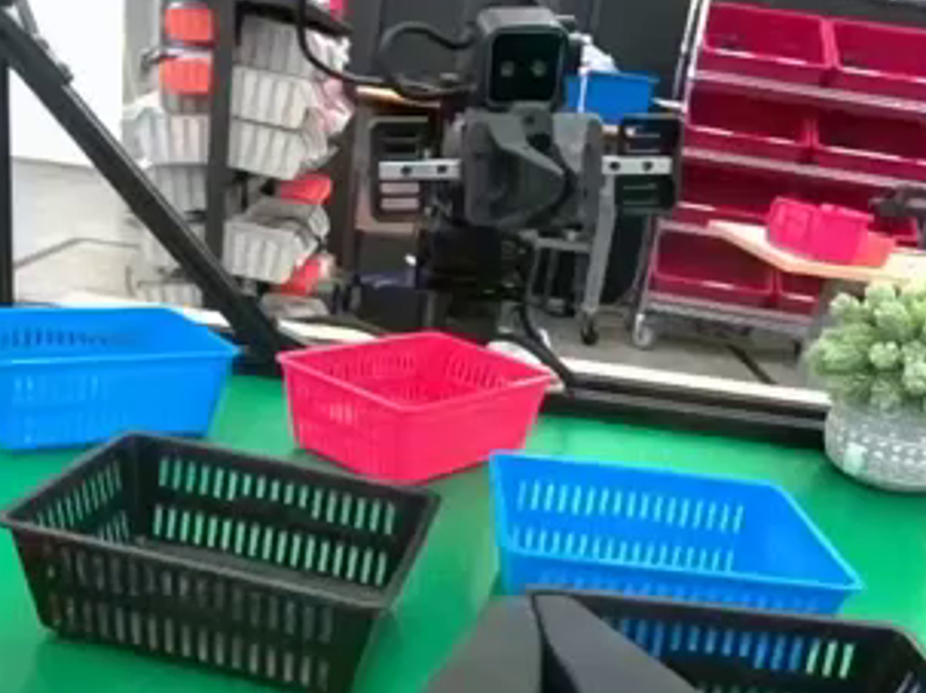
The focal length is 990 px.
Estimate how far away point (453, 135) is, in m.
0.550
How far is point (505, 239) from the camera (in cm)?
69.4
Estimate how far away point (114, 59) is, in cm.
360.8
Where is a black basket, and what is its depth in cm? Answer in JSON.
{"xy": [215, 602], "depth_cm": 36.1}
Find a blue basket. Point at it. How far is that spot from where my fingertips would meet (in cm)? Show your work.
Where the fingertips would meet: at (528, 640), depth ≈ 10.9 cm
Blue basket: at (606, 526), depth ≈ 49.5 cm
Ahead = object depth - fingertip depth = 49.5 - 10.9 = 38.6 cm
Right of the fingertips ≈ 7.6 cm
Down from the fingertips ≈ 0.9 cm
Straight-line distance = sqrt(ahead^2 + right^2 + down^2) = sqrt(38.6^2 + 7.6^2 + 0.9^2) = 39.4 cm
